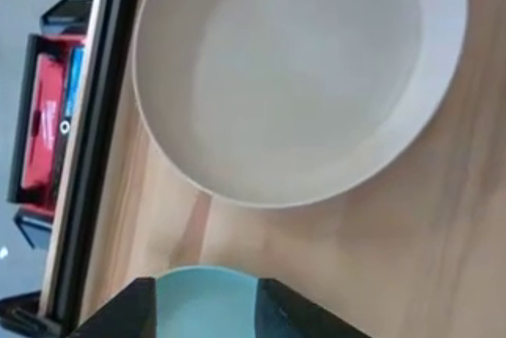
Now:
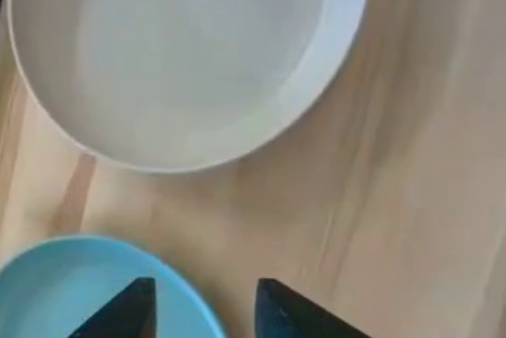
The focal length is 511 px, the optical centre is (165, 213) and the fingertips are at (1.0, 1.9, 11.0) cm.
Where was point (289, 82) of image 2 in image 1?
[392, 117]
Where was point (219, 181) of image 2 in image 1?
[327, 214]
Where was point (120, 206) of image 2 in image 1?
[234, 240]
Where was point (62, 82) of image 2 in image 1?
[179, 128]
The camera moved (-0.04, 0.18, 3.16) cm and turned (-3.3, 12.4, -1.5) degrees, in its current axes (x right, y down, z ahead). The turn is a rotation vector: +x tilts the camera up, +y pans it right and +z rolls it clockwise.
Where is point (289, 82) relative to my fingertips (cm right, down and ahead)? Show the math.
In image 1: (392, 117)
Lens distortion: small
With the camera's turn undone = (392, 117) rotated by (3.3, -12.4, 1.5) degrees = (274, 98)
Disparity in y = 98 - 82 = 16 px
Pixels from centre = 98 - 213 = -115 px
Depth = (focal length × move down - pixels from centre × move ahead) / disparity = (511 × 0.18 - (-115) × 3.16) / 16 = (91.98 - (-363.4)) / 16 = 455.38 / 16 = 28.5 cm
Right of the camera = (x - centre x) × depth / focal length = (289 - 165) × 28.5 / 511 = 6.9 cm
Down from the camera = (y - centre y) × depth / focal length = (82 - 213) × 28.5 / 511 = -7.3 cm
Offset = (right, down, depth) - fingertips = (6.9, -7.3, 28.5) - (1.0, 1.9, 11.0) = (5.9, -9.2, 17.5) cm
Would closing now pinch that exact spot? no
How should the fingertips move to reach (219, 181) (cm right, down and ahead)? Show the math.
In image 1: (327, 214)
Lens distortion: small
With the camera's turn undone = (327, 214) rotated by (3.3, -12.4, 1.5) degrees = (212, 188)
Disparity in x = 212 - 219 = -7 px, too small to triangulate
Depth ≈ 29.2 cm
Right of the camera = (x - centre x) × depth / focal length = (219 - 165) × 29.2 / 511 = 3.1 cm
Down from the camera = (y - centre y) × depth / focal length = (181 - 213) × 29.2 / 511 = -1.8 cm
Offset = (right, down, depth) - fingertips = (3.1, -1.8, 29.2) - (1.0, 1.9, 11.0) = (2.1, -3.7, 18.2) cm
Would closing now pinch that exact spot? no
